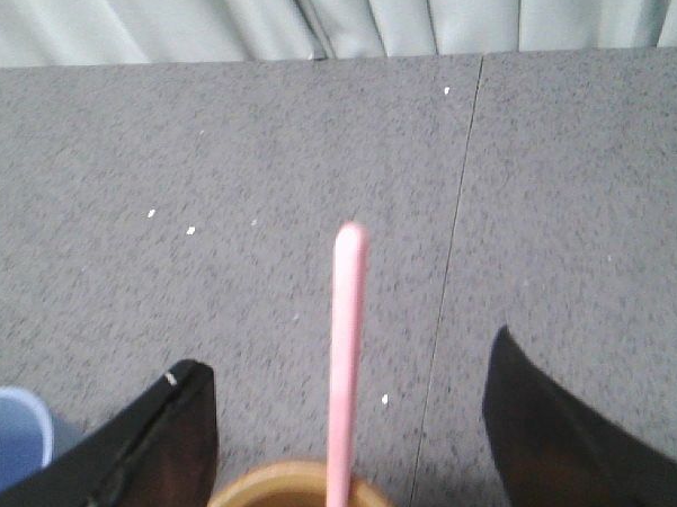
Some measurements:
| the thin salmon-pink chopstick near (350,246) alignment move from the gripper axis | right 0.001 m, up 0.022 m |
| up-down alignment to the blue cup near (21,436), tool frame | down 0.119 m |
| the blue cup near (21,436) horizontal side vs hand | left |
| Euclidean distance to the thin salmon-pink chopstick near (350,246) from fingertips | 0.038 m |
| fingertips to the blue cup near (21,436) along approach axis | 0.131 m |
